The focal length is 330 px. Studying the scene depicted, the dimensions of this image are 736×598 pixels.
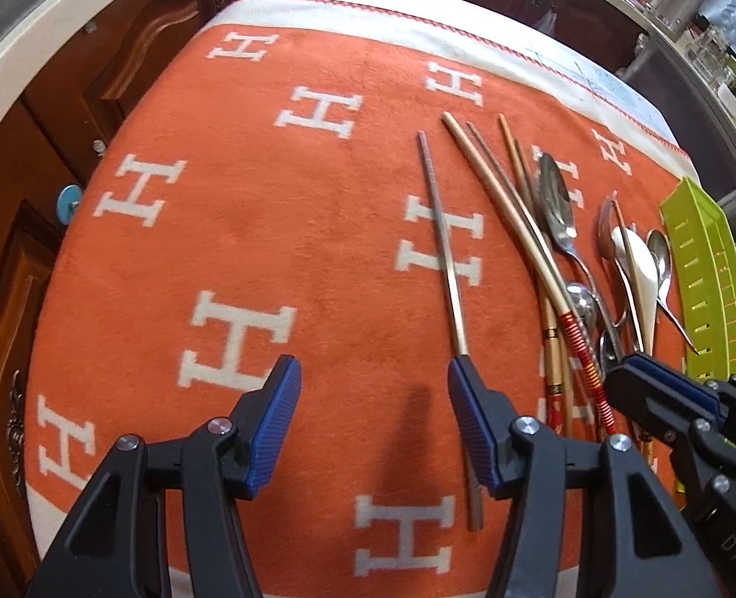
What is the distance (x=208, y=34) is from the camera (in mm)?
194

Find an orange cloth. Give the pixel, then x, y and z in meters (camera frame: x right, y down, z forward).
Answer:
(277, 235), at (-0.044, -0.030, 0.155)

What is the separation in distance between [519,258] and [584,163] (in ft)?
0.446

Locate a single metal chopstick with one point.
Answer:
(441,240)

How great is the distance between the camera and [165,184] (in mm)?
151

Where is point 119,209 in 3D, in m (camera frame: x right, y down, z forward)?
(-0.139, -0.046, 0.142)

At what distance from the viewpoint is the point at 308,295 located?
0.489 feet

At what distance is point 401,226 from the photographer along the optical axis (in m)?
0.167

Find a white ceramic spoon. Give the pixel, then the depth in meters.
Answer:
(644, 267), 0.169 meters

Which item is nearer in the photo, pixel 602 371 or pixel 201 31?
pixel 602 371

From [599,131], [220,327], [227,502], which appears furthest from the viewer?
[599,131]

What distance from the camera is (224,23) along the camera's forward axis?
0.202 metres

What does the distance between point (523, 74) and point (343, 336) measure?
0.299 metres

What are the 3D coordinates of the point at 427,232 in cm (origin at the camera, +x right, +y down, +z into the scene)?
(3.1, -3.4, 16.9)

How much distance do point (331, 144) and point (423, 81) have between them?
0.103 m

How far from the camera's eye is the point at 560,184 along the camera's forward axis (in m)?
0.178

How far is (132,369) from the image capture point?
0.406 ft

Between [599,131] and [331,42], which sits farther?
[599,131]

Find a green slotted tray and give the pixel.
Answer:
(708, 278)

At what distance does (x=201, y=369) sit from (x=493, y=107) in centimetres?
26.1

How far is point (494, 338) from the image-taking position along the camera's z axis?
0.158 m
